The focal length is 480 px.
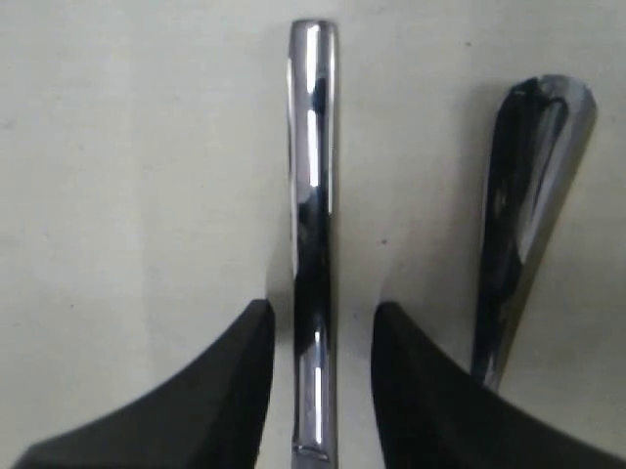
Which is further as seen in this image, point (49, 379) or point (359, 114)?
point (49, 379)

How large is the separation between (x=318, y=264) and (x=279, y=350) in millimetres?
30

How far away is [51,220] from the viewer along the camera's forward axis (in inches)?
5.42

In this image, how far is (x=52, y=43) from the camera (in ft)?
0.40

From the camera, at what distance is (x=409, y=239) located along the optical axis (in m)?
0.12

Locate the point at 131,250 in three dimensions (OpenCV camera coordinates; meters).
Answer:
(-0.050, 0.010, 0.134)

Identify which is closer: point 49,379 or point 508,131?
point 508,131

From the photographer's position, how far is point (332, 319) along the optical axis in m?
0.12

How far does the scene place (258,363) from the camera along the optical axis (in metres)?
0.09

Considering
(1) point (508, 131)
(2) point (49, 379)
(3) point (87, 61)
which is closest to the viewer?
(1) point (508, 131)

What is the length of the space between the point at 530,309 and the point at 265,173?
7.0cm

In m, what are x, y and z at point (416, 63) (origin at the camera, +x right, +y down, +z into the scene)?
(0.022, -0.033, 0.105)

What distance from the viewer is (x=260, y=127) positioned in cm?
11.6

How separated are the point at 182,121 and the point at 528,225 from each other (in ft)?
0.28

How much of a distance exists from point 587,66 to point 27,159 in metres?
0.14

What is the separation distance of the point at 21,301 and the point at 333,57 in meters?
0.12

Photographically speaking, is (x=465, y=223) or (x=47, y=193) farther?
(x=47, y=193)

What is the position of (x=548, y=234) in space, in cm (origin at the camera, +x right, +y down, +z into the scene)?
(5.2, 0.4, 10.6)

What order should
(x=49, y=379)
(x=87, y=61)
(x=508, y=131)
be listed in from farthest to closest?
(x=49, y=379), (x=87, y=61), (x=508, y=131)

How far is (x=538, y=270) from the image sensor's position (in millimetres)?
110

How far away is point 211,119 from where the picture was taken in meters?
0.12

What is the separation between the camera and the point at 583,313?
0.11m

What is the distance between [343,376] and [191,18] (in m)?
0.10
